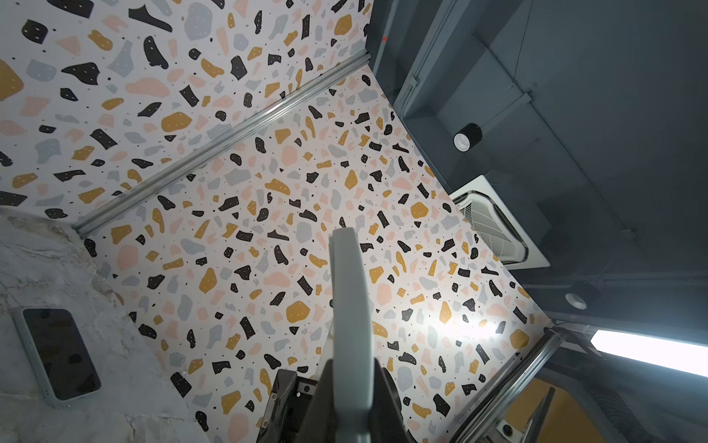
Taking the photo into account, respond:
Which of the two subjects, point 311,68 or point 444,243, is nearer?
point 311,68

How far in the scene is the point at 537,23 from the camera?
1.92 meters

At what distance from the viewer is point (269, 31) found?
1.805ft

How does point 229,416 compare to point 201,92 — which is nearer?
point 201,92

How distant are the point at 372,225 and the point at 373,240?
46 millimetres

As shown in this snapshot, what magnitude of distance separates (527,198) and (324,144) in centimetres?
224.7

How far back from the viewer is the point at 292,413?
0.26m

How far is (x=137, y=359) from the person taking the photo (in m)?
0.52

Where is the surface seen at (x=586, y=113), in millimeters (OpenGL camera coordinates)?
(1891, 897, -1981)

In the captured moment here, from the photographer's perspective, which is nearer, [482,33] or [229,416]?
[229,416]

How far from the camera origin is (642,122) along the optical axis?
1.76m

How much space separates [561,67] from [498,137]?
2.449ft

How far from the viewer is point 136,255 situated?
65.3 cm

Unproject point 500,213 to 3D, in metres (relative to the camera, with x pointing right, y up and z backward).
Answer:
(1.372, 0.174, -2.247)

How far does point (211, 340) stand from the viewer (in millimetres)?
654

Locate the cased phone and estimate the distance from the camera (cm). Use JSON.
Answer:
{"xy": [351, 307], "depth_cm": 7.5}

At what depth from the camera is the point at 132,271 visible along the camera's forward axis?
64.5 cm

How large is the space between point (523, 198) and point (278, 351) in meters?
2.43
